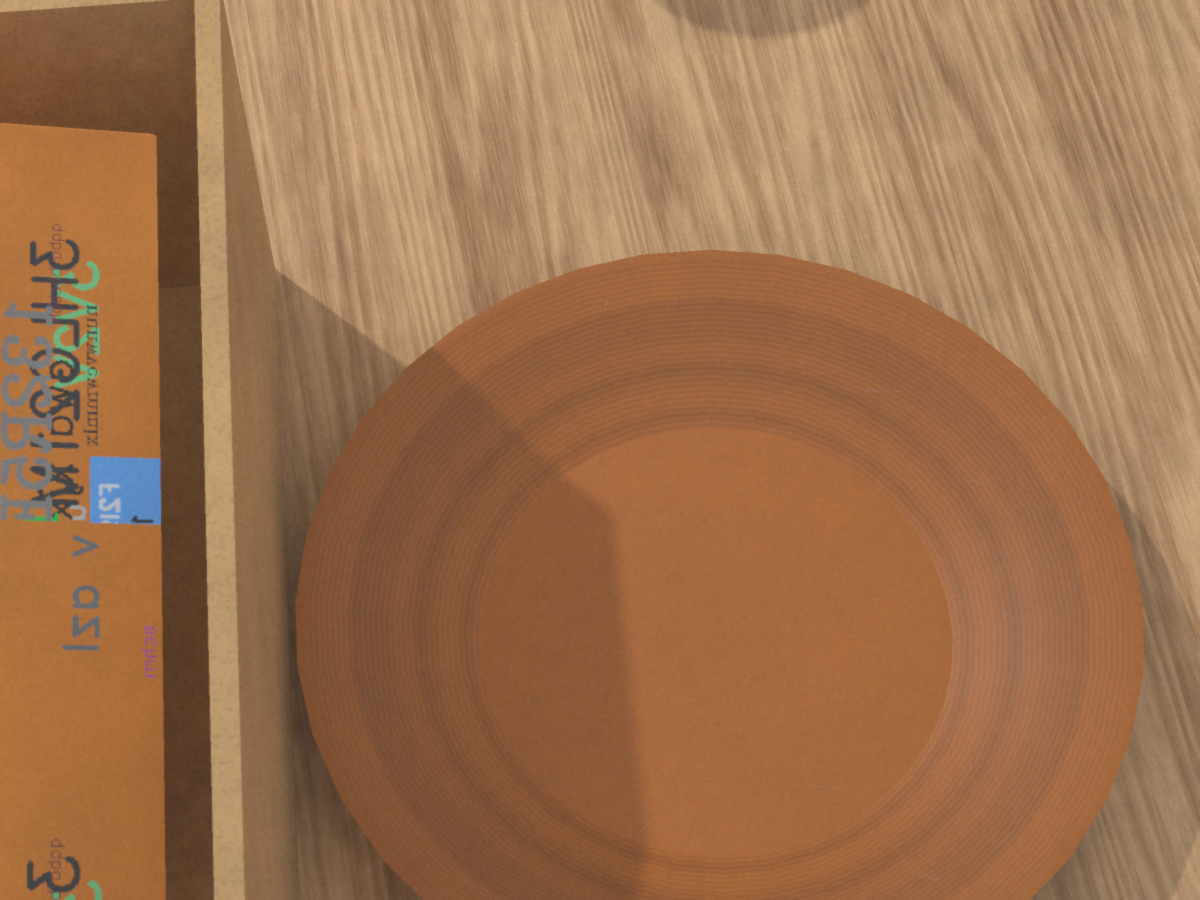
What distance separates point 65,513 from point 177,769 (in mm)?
111

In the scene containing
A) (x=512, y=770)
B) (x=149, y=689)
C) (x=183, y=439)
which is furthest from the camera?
(x=183, y=439)

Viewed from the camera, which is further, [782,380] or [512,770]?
[782,380]

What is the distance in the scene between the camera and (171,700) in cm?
63.6

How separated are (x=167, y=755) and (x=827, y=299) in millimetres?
202

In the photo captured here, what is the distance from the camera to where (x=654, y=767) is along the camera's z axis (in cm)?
62.7

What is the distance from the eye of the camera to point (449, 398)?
66.2cm

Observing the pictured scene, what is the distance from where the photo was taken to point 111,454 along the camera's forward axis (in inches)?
21.42

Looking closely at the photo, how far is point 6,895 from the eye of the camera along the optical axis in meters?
0.51

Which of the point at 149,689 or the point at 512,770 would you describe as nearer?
the point at 149,689

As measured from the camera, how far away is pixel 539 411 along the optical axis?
2.191 ft

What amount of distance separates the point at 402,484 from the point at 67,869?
166mm

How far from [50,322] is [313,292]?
0.15 meters

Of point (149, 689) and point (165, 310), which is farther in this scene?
point (165, 310)

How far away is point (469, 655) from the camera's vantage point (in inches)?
25.19

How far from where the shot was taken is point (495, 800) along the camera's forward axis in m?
0.62

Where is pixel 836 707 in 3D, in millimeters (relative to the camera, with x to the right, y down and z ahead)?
(57, 62, 635)

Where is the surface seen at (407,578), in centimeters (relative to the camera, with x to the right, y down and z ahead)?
(-4.7, 3.2, 64.3)

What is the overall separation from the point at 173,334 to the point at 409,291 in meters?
0.06

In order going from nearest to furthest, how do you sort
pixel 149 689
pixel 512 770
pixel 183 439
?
pixel 149 689, pixel 512 770, pixel 183 439

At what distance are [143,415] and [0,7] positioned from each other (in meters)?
0.11

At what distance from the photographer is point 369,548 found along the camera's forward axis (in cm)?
64.2

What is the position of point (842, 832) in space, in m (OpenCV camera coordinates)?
(0.057, 0.090, 0.618)
